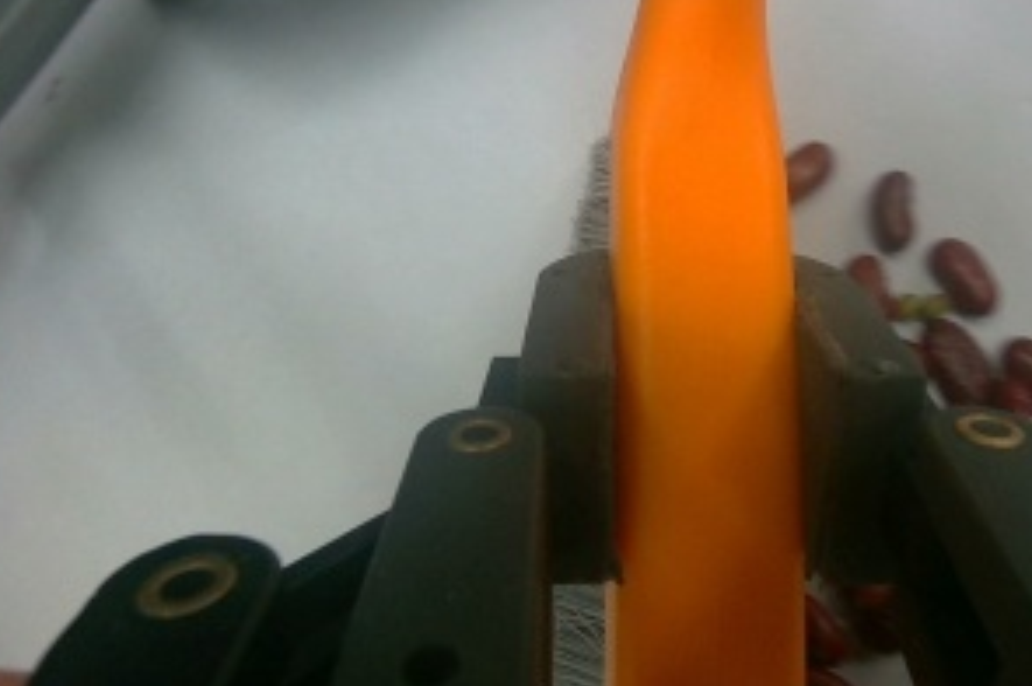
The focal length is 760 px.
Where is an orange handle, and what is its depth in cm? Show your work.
Pixel: (708, 596)
Edge pixels: (617, 325), (792, 325)
Span in the image = 792 - 617 = 175 px
Actual span ≈ 1.8 cm
Distance = focal length · actual span / span in the image = 760 · 1.8 / 175 = 7.8 cm
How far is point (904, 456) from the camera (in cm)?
7.3
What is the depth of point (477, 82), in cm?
17.5
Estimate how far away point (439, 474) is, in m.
0.065
